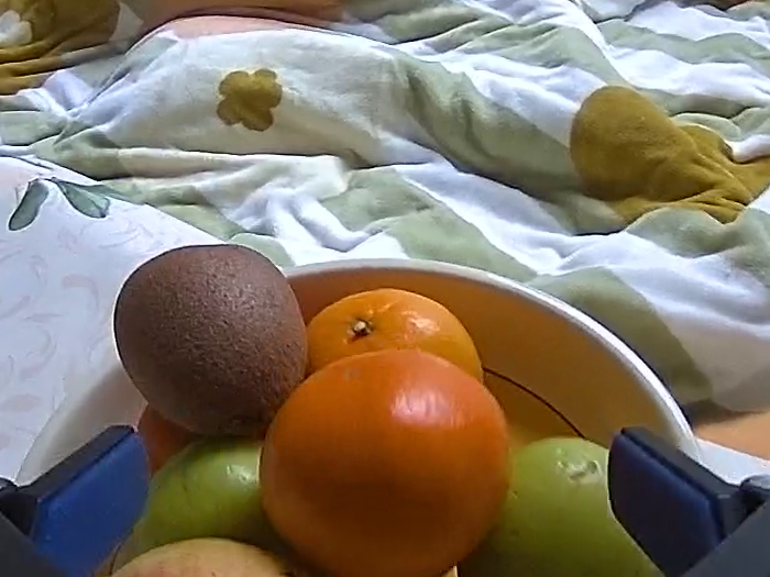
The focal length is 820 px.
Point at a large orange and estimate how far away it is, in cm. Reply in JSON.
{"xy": [386, 470], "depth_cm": 16.0}
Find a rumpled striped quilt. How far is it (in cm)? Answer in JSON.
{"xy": [472, 97], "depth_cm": 67.1}
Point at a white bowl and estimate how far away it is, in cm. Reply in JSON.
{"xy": [582, 339], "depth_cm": 24.2}
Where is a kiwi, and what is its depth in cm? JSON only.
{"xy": [210, 339], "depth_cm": 20.6}
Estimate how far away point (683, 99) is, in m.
0.705
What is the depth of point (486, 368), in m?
0.264
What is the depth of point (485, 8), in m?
0.802
